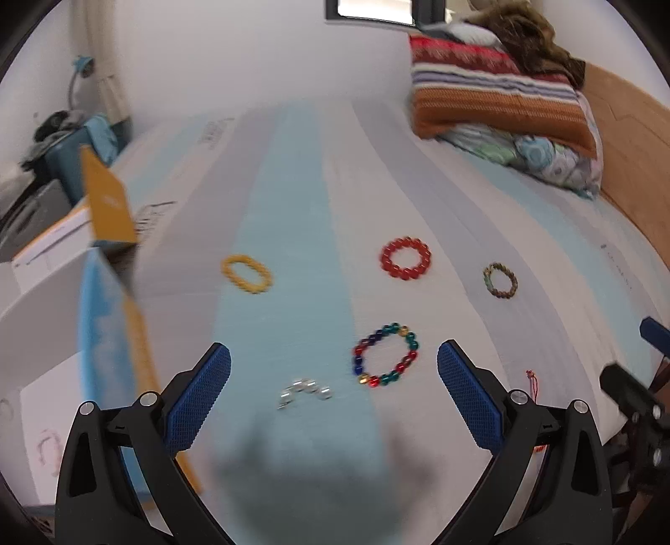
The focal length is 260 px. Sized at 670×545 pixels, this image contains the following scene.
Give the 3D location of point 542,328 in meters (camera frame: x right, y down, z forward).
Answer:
(0.273, 0.067, 0.248)

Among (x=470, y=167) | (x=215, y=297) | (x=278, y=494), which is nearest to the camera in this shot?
(x=278, y=494)

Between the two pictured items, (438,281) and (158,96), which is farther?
(158,96)

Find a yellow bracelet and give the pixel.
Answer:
[246, 273]

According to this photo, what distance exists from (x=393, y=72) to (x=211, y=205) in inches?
39.76

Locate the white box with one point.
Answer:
(45, 302)

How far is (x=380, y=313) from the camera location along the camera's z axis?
0.892ft

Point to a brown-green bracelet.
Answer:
(501, 281)

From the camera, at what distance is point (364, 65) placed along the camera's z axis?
0.83m

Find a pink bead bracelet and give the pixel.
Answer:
[47, 448]

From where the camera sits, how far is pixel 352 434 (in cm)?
18.8

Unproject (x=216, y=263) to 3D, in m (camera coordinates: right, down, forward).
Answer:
(-0.159, -0.017, 0.324)

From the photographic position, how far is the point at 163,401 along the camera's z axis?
63mm

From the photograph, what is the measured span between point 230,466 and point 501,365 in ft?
0.93

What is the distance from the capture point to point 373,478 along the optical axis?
0.526 ft

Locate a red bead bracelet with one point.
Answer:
(405, 257)

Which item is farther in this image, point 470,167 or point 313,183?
point 470,167

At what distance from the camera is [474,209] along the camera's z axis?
430mm

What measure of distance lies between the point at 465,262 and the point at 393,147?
46.5 cm

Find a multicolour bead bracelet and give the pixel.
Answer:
[386, 355]

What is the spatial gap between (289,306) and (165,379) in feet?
0.53

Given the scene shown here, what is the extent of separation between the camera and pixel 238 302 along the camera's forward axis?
281 mm

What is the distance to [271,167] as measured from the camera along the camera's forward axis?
54.5cm
